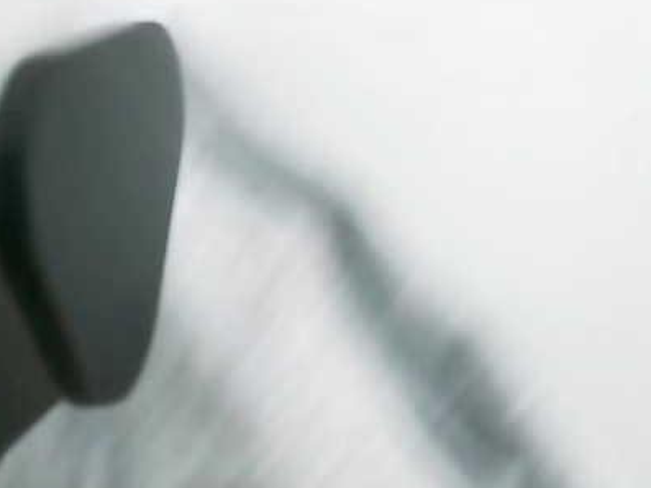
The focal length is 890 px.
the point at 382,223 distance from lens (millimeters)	229
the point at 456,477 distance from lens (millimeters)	231
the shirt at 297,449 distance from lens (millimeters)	252
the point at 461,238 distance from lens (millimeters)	219
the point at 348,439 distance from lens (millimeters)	244
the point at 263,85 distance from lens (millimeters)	238
